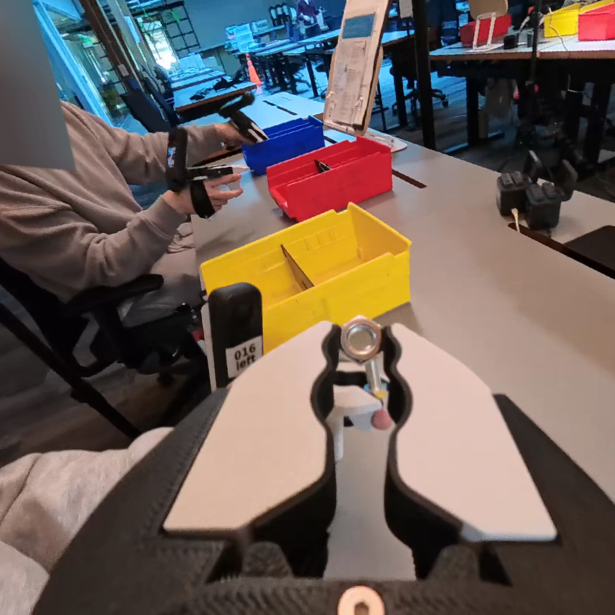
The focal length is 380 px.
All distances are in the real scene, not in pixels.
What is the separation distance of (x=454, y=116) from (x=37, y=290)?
4.186 m

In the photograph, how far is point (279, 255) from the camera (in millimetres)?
694

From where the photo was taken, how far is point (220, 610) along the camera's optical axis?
0.048 m

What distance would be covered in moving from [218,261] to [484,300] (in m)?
0.428

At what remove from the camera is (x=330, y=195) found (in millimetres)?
968

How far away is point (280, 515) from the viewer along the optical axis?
0.064 meters

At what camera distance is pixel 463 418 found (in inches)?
3.19

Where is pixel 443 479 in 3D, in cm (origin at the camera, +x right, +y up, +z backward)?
(2.7, -3.3, -6.7)

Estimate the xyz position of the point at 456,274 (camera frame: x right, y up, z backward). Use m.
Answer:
(0.251, 0.055, -0.610)

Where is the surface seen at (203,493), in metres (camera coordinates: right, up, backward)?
(-0.018, -0.034, -0.070)

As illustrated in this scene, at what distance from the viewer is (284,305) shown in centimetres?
50.4

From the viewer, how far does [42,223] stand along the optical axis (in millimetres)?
906

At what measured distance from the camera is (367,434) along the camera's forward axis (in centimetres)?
41.5

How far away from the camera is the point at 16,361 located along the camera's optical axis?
8.009 feet
